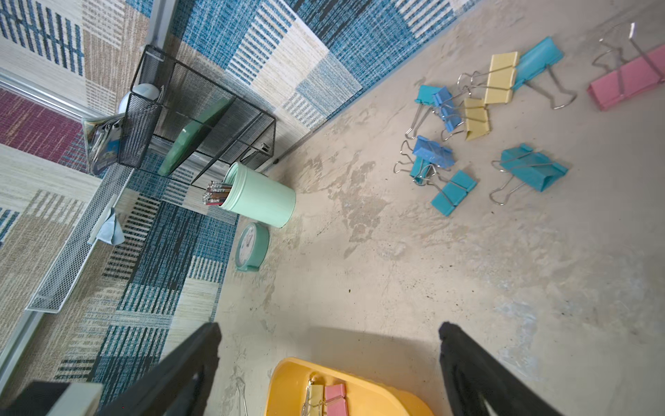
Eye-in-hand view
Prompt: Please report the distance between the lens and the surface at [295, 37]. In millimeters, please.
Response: The camera is 485 millimeters from the surface at [295, 37].

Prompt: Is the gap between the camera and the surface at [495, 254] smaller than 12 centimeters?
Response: no

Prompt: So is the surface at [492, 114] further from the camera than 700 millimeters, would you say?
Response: no

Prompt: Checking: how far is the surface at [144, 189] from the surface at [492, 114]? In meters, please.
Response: Straight line: 0.942 meters.

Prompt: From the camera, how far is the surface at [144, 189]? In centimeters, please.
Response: The surface at [144, 189] sits about 76.7 centimeters away.

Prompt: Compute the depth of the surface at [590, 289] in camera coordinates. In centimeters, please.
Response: 19.2 centimeters from the camera.

